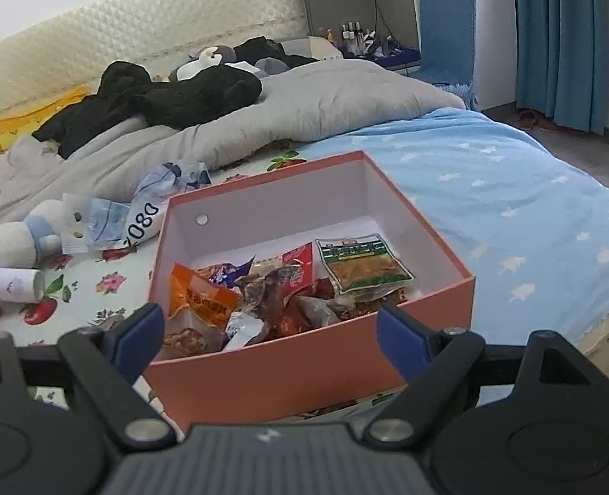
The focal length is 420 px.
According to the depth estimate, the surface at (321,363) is 35.4cm from the camera.
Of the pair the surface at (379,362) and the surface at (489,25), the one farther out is the surface at (489,25).
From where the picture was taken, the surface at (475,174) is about 72.9cm away.
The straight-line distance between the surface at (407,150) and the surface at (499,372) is 81.4cm.
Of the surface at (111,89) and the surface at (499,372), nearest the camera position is the surface at (499,372).
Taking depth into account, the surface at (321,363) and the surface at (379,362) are 5.8cm apart.
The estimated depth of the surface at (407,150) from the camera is 84.6cm.
